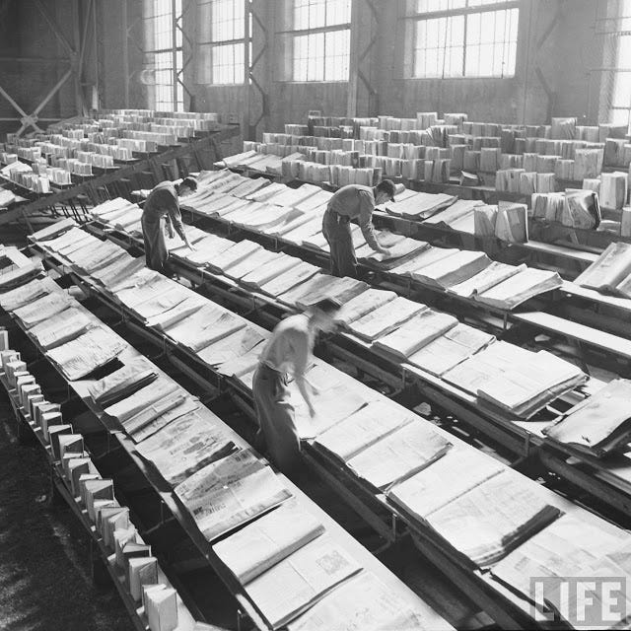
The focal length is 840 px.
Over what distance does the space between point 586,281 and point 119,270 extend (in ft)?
22.1

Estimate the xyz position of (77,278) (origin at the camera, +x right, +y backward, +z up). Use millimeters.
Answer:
(-3655, -12914, 568)

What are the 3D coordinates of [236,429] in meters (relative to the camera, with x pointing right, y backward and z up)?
(-0.81, -8.55, -1.16)

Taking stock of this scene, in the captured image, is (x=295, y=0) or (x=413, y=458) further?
(x=295, y=0)

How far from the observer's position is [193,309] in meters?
9.80

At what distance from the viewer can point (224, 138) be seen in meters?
19.8

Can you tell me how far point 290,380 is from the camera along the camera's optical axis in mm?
7684

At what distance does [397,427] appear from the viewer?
649cm

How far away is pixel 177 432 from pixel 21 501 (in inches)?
65.5

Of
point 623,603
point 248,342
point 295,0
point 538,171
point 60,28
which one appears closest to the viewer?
point 623,603

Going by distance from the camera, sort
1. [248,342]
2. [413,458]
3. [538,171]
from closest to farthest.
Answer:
[413,458] → [248,342] → [538,171]

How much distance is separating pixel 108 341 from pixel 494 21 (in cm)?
912

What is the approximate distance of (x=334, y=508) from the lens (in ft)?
22.9

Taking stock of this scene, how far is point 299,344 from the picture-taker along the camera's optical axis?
6.18 meters

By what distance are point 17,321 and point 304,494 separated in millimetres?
6463

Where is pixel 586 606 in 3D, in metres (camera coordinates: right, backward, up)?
(1.41, -4.38, -1.52)

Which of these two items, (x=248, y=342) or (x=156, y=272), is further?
(x=156, y=272)

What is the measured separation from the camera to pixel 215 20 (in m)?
22.7

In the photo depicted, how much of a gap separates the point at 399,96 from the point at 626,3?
17.0 ft

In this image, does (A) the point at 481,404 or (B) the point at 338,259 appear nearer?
(A) the point at 481,404

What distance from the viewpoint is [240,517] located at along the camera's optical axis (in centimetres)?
583

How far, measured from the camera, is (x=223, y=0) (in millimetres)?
22188

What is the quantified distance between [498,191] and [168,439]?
541 cm
